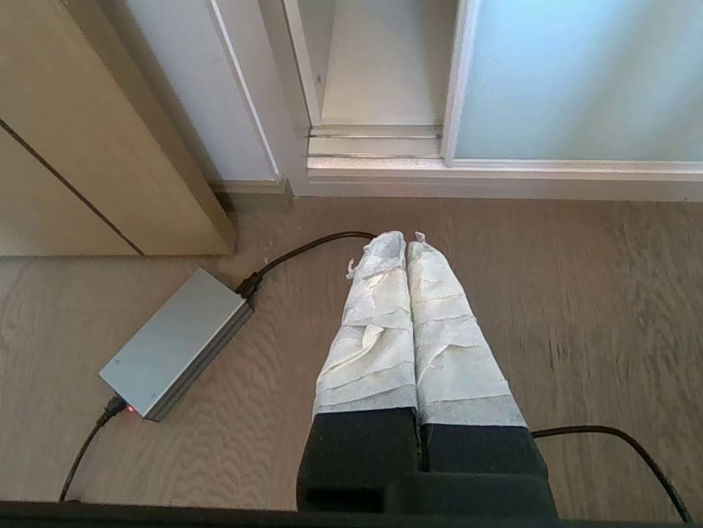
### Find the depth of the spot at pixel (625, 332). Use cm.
72.3cm

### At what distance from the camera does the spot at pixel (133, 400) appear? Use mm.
670mm

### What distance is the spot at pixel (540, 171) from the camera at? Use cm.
77.8cm

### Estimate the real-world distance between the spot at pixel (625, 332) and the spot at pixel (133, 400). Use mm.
731mm

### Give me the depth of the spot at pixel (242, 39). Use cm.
55.3cm

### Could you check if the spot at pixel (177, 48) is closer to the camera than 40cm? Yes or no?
no

